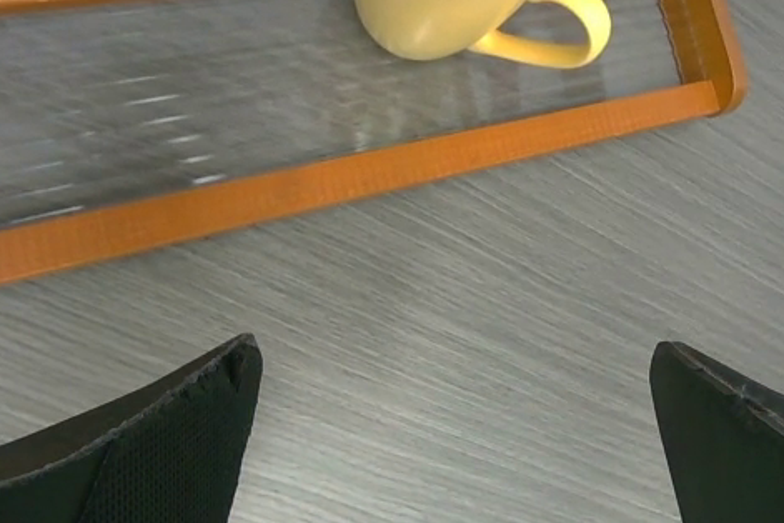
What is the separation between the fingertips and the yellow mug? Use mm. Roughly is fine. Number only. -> 164
